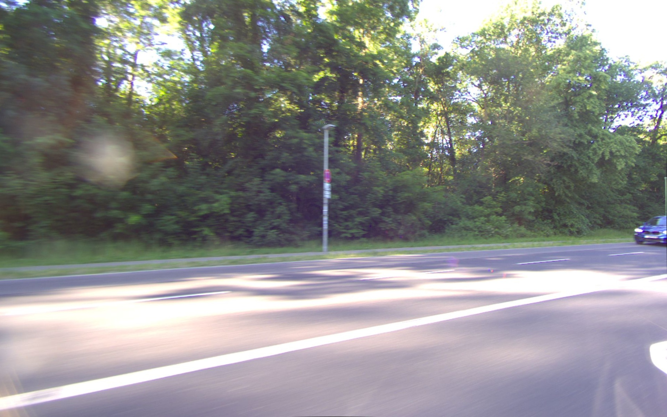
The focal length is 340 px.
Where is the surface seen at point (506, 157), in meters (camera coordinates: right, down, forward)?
(14.86, -4.45, 29.83)

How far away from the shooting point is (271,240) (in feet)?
52.8

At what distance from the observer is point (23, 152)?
11.8 meters

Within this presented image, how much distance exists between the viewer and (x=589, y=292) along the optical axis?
662 cm

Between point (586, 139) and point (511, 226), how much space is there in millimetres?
9964

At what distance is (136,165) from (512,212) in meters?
25.0

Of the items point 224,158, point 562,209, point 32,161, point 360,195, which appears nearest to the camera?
point 32,161

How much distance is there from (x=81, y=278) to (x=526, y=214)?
26.5m

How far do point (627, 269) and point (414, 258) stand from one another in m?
5.71

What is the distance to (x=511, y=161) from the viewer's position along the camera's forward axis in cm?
2946

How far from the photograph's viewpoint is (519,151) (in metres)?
24.2

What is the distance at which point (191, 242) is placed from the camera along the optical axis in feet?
47.9

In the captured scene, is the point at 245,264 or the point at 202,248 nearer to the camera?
the point at 245,264

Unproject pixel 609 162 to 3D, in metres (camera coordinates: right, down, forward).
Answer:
(21.67, -3.67, 27.13)

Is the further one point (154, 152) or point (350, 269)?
point (154, 152)

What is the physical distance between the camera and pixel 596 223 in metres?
33.1

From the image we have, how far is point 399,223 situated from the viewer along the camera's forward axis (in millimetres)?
19200

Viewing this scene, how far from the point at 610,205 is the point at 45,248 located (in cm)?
4182

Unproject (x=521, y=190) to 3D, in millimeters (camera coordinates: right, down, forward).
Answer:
(14243, -1486, 26281)

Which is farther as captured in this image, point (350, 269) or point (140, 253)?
point (140, 253)

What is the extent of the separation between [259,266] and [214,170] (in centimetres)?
808

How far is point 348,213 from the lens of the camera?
1835cm

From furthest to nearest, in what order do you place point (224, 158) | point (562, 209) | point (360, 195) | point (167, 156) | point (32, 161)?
point (562, 209), point (360, 195), point (224, 158), point (167, 156), point (32, 161)
